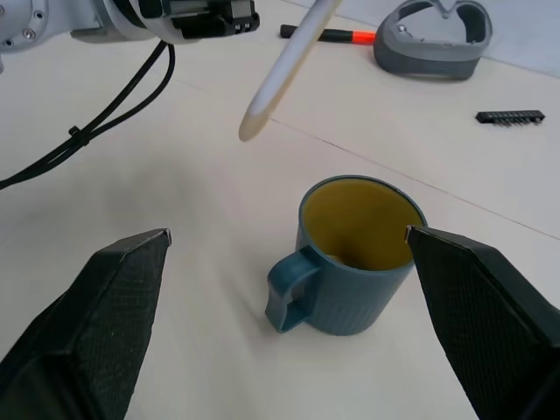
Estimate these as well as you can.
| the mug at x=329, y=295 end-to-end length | 11.2 centimeters |
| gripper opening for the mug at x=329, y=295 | 6.5 centimeters |
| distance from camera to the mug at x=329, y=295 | 21.2 centimeters |
